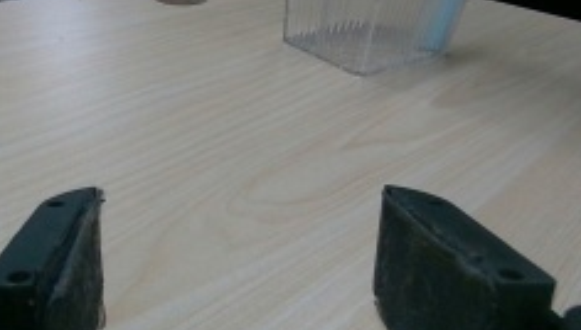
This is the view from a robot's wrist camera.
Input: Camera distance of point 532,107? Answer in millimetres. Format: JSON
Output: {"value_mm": 363}
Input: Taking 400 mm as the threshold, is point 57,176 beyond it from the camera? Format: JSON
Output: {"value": false}
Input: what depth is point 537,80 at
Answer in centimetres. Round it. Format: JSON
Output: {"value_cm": 40}
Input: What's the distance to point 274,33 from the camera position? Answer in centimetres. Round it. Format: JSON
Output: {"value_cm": 43}
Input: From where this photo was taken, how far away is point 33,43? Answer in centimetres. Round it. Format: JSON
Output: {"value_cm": 35}
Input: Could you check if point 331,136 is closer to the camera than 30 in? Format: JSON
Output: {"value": true}
